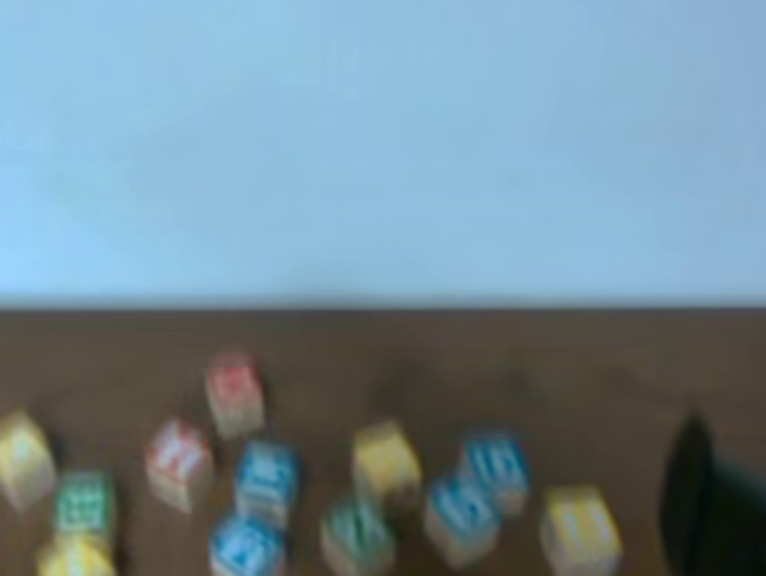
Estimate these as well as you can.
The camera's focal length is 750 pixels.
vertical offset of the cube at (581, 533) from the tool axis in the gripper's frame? 231 millimetres down
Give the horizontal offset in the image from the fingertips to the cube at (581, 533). 166 millimetres to the right
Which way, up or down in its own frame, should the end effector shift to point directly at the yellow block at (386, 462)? Down
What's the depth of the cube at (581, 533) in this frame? Roughly 404 millimetres
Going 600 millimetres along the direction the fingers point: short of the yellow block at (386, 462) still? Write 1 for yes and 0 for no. 0
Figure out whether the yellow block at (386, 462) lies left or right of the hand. Right
